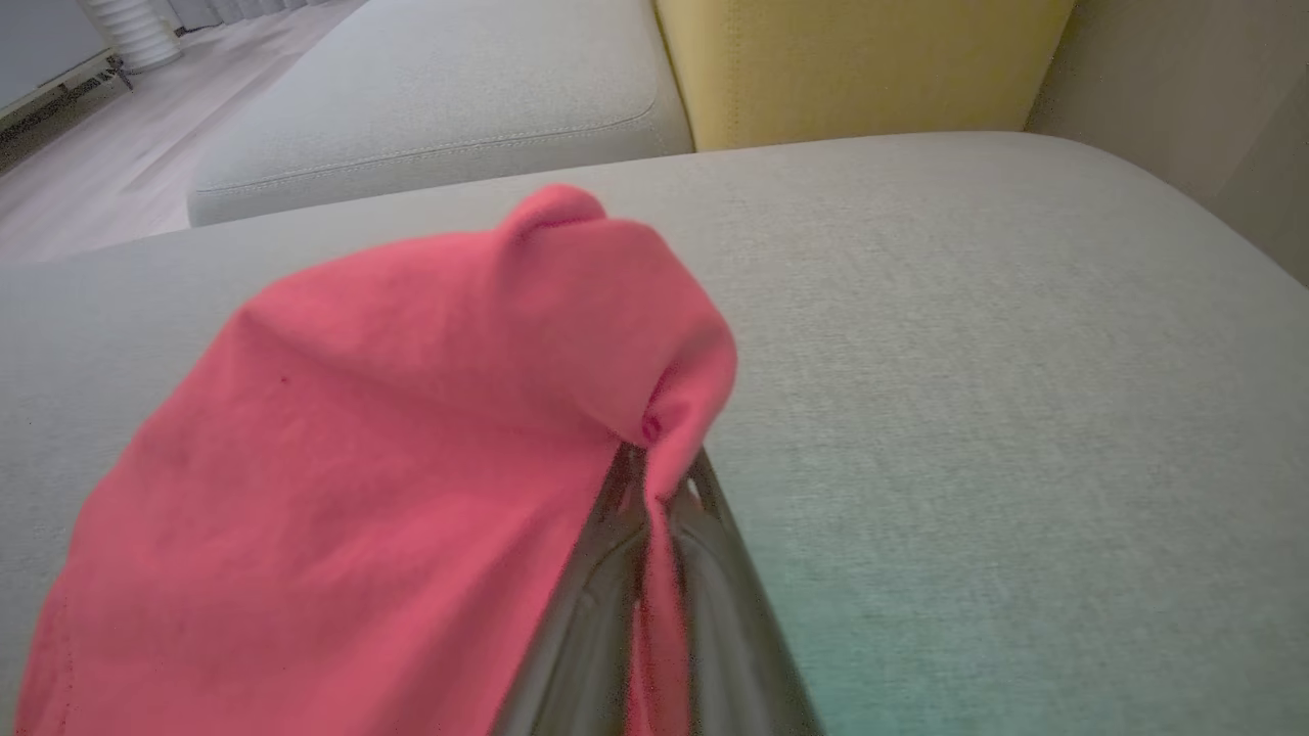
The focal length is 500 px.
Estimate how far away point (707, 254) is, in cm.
26.0
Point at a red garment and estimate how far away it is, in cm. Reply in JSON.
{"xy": [402, 430], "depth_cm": 10.4}
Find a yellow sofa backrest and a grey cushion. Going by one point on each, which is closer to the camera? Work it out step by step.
Yellow sofa backrest: pixel (802, 70), depth ≈ 41.3 cm
Grey cushion: pixel (452, 90), depth ≈ 52.5 cm
Comparison: 41.3 < 52.5
Closer: yellow sofa backrest
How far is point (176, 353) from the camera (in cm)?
24.9
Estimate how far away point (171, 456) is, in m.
0.113
